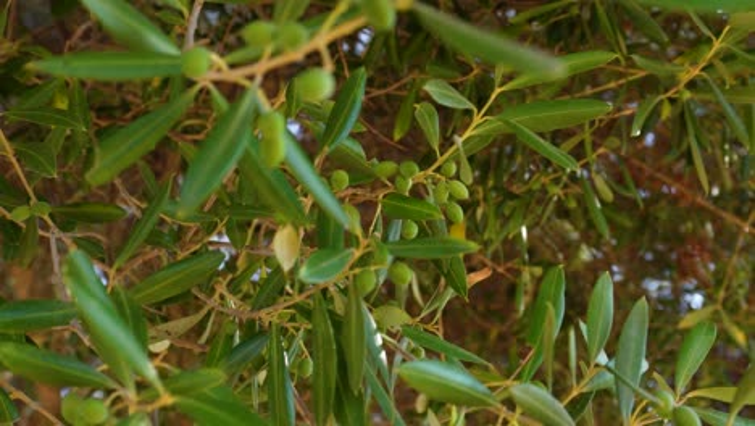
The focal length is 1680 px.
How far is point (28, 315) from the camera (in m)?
0.72
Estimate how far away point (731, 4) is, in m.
0.76
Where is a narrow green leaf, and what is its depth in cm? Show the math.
Pixel: (110, 65)
Endpoints: (29, 65), (179, 65)
Size in pixels = 179 − 29 = 150 px
Real size ≈ 5.3 cm
Distance from the camera = focal length × real size / size in pixels = 1680 × 5.3 / 150 = 59.4 cm
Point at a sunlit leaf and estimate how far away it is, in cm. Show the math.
Pixel: (446, 383)
Endpoints: (399, 367), (496, 402)
Size in pixels = √((496 − 399)² + (402 − 367)²) = 103 px
Real size ≈ 4.1 cm
Distance from the camera = focal length × real size / size in pixels = 1680 × 4.1 / 103 = 66.9 cm
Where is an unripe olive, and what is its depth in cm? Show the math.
Pixel: (271, 137)
Endpoints: (271, 112), (273, 167)
Size in pixels = √((273 − 271)² + (167 − 112)²) = 55 px
Real size ≈ 1.9 cm
Distance from the camera = focal length × real size / size in pixels = 1680 × 1.9 / 55 = 58.0 cm
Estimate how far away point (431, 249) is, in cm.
71.8
